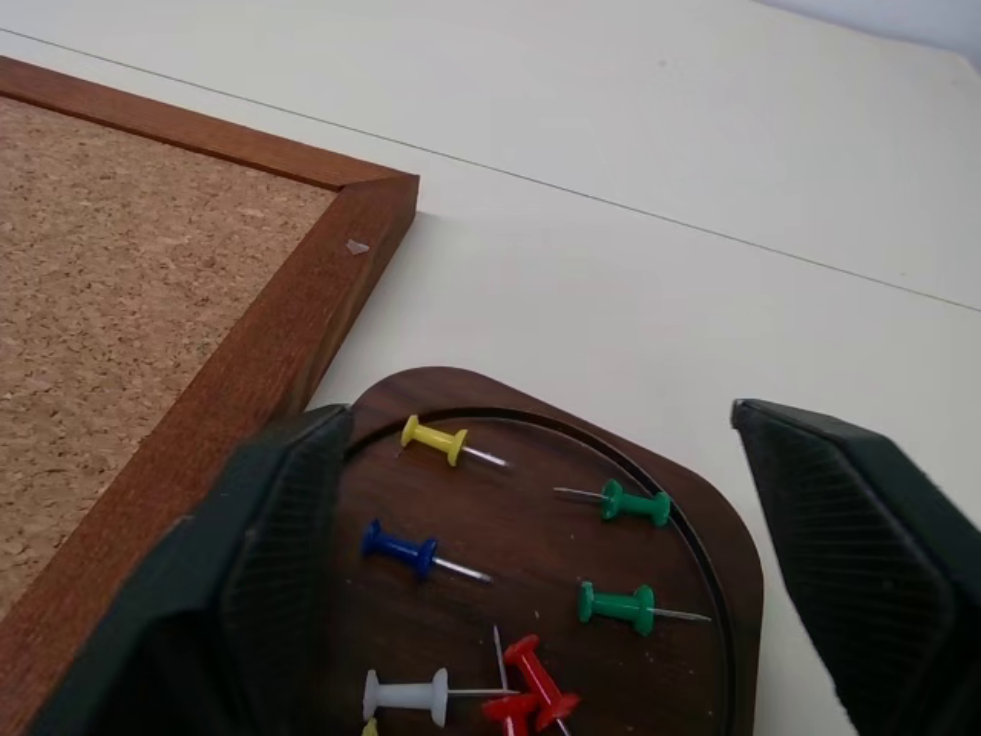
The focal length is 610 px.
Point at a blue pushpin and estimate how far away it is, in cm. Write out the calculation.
Pixel: (420, 558)
Endpoints: (365, 532), (484, 582)
Size in pixels = √((484 − 365)² + (582 − 532)²) = 129 px
Real size ≈ 2.6 cm
Distance from the camera = focal length × real size ÷ size in pixels = 610 × 2.6 ÷ 129 = 12.3 cm
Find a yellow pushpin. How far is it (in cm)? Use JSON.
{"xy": [448, 443], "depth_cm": 14.1}
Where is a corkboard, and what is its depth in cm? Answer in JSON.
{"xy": [141, 244], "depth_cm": 16.0}
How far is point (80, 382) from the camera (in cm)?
12.8
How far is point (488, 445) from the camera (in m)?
0.144
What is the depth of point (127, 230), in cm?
16.2
